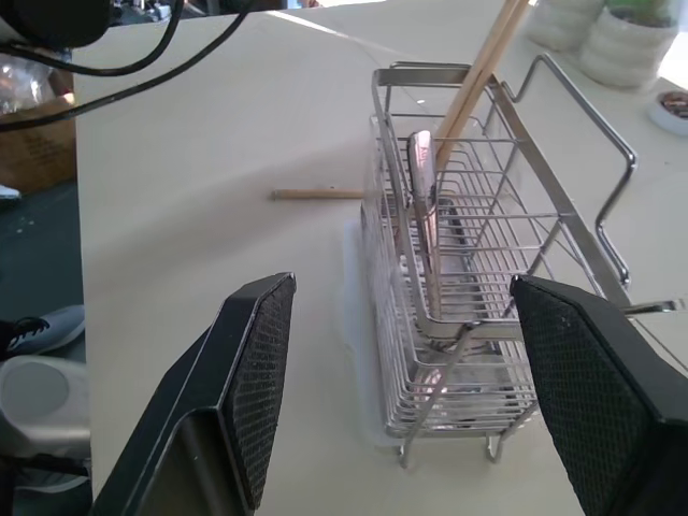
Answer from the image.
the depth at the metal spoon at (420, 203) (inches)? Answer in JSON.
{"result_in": 9.4}
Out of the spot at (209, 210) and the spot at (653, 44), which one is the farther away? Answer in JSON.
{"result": "spot at (653, 44)"}
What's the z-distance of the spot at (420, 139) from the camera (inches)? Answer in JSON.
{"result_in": 9.8}
